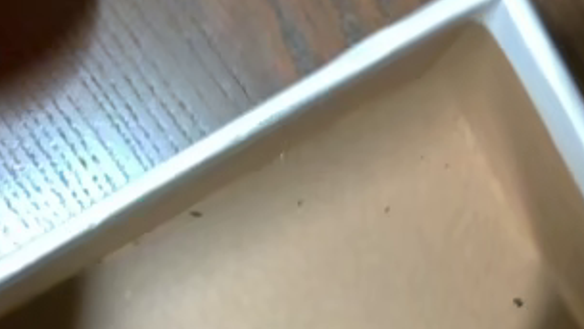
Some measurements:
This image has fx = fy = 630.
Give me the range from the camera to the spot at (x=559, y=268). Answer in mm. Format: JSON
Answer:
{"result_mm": 157}
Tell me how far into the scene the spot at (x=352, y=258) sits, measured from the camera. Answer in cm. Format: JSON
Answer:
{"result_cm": 17.0}
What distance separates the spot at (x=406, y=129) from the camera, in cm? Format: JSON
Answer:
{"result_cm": 16.5}
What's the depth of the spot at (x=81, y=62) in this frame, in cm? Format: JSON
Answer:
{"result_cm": 18.0}
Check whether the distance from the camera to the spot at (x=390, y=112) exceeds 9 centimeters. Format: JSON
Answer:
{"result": true}
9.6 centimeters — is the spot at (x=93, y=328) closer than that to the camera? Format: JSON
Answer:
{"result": false}
